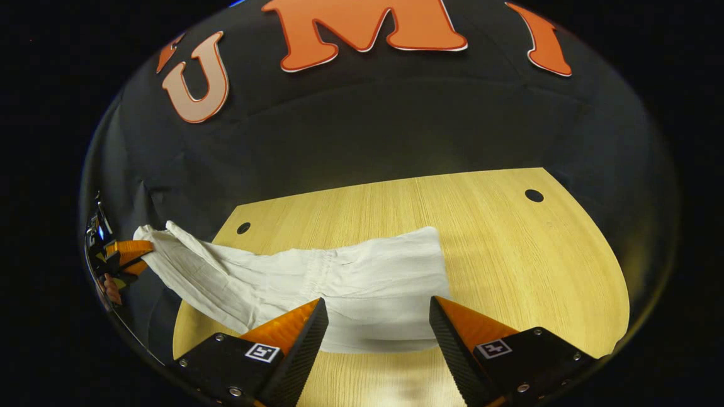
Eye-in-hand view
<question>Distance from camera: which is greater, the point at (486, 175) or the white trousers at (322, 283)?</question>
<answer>the point at (486, 175)</answer>
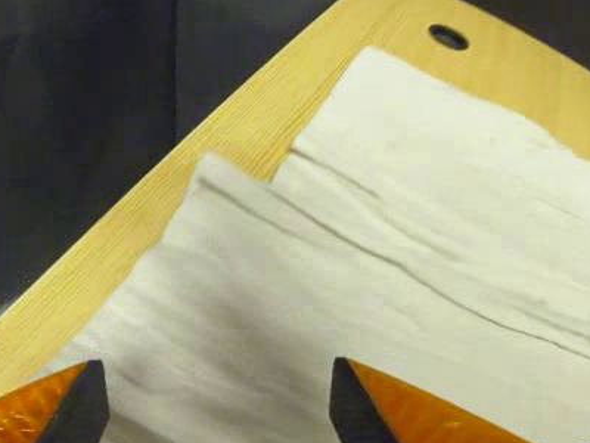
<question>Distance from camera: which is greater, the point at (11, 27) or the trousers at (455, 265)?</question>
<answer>the point at (11, 27)</answer>
